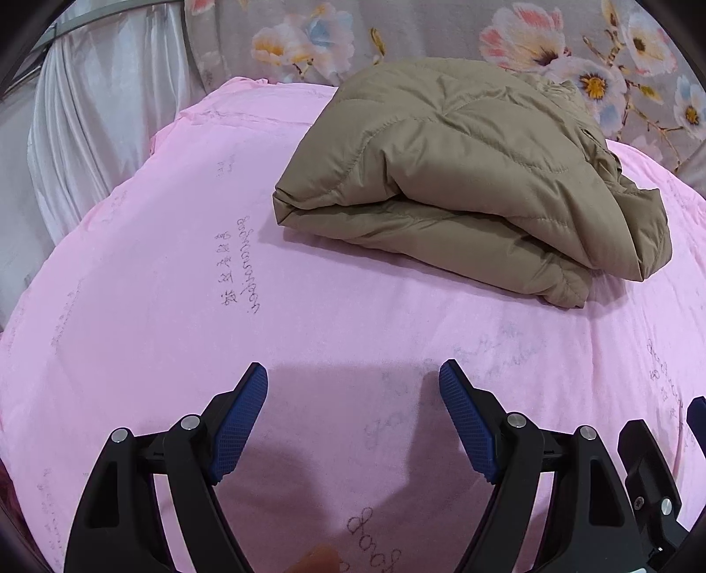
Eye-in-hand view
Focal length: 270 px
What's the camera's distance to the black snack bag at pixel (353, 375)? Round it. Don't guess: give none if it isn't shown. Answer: none
Let me know whether the quilted khaki puffer jacket at pixel (463, 176) is farther from the camera than 50 mm. Don't guess: give none if it isn't shown. Answer: Yep
Find the real distance, not the image one, between the spot at pixel (184, 108) and the spot at pixel (486, 109). Roughly is fine. Answer: About 686 mm
